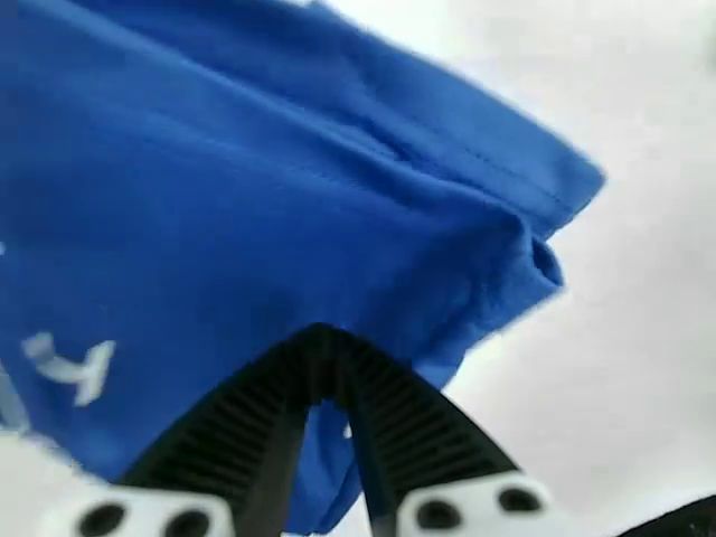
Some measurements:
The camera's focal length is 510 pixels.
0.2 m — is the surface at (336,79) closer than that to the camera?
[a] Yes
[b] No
[a]
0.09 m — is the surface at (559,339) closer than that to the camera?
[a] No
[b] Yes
[a]
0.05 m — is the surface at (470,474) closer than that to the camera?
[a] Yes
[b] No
[b]
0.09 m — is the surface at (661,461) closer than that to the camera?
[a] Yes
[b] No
[b]
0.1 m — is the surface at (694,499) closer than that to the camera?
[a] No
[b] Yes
[a]
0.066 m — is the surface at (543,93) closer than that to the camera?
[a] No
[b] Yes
[a]
